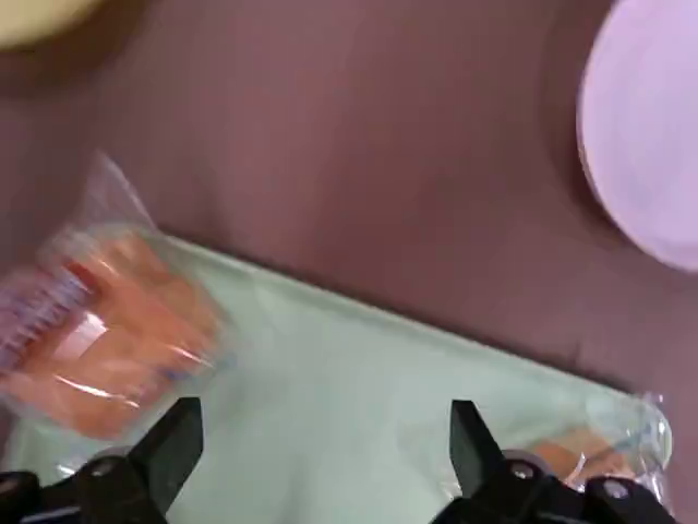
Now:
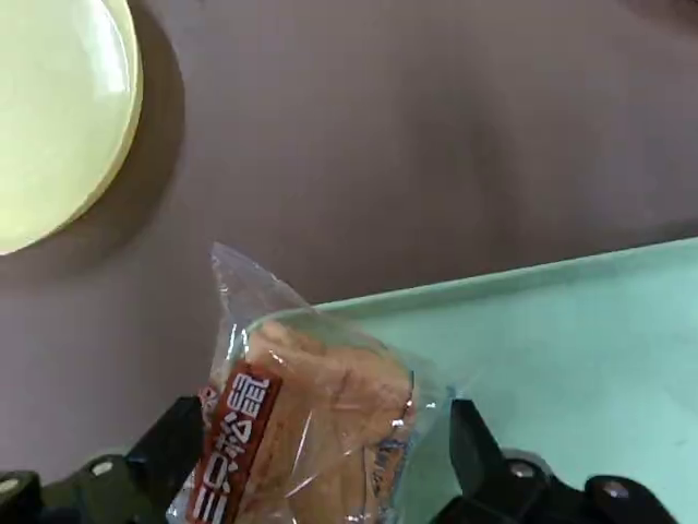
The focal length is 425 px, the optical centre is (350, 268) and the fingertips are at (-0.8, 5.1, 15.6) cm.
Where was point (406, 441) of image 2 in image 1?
[180, 378]
